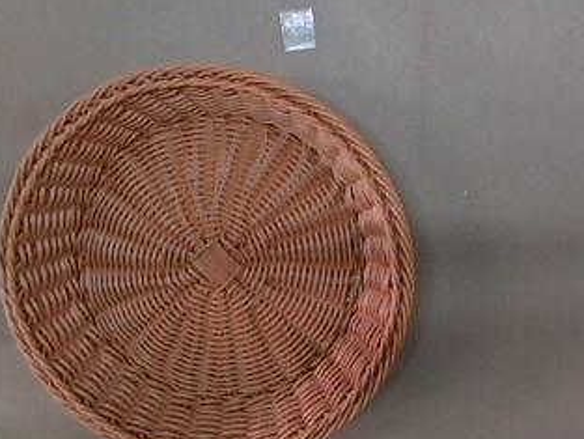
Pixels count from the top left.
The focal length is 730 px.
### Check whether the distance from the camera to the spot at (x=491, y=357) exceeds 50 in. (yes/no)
no

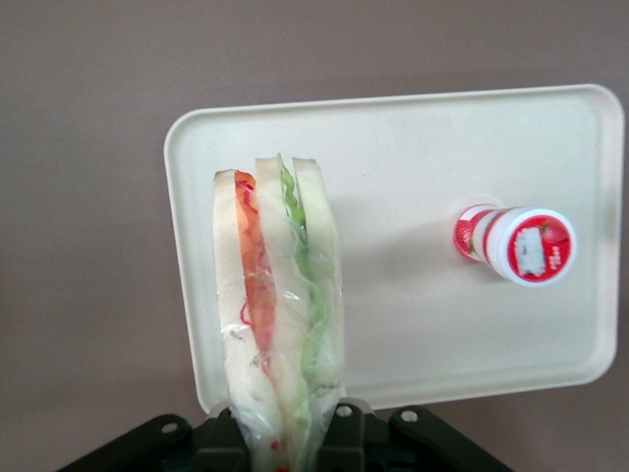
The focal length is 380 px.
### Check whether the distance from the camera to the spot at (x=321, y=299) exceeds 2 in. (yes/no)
yes

